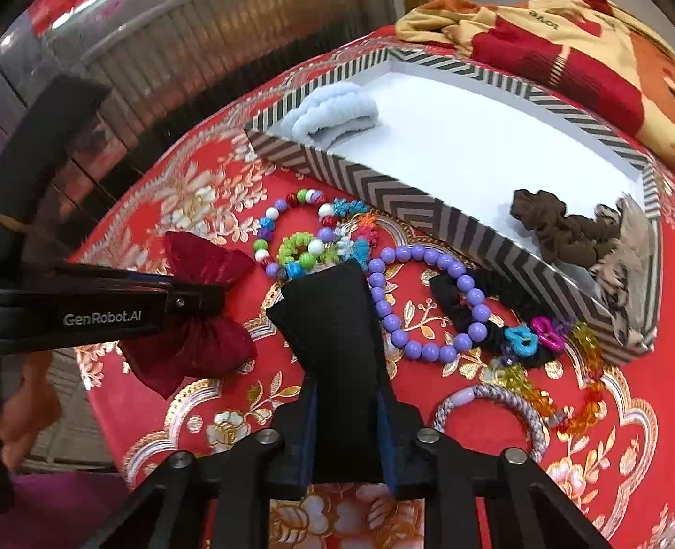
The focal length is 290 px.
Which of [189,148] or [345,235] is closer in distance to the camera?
[345,235]

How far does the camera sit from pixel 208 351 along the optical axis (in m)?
0.14

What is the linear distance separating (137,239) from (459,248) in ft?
0.95

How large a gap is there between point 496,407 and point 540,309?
59 mm

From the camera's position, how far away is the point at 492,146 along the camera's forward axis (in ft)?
0.68

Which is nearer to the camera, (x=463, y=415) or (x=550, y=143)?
(x=463, y=415)

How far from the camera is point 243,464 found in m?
0.06

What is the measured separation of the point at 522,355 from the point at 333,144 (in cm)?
21.6

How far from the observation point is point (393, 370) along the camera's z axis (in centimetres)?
14.1

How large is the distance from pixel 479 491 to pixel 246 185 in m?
0.26

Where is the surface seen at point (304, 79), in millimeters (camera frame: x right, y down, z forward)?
(-46, -280, 344)

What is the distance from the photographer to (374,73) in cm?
29.2

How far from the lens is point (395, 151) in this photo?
21.9cm

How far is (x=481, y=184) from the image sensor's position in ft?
0.62

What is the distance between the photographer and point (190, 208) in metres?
0.24

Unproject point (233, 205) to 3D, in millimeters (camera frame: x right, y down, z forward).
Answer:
(-86, -59, 228)

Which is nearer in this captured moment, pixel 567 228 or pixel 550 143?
pixel 567 228
